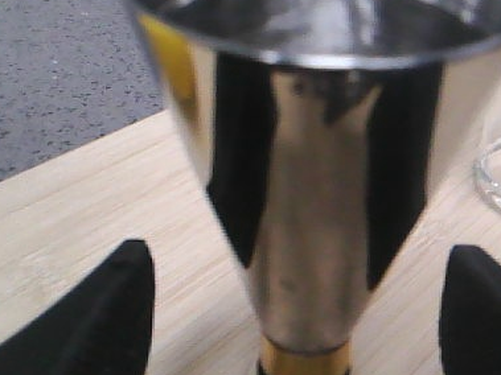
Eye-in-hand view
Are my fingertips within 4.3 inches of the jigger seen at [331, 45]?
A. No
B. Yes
B. Yes
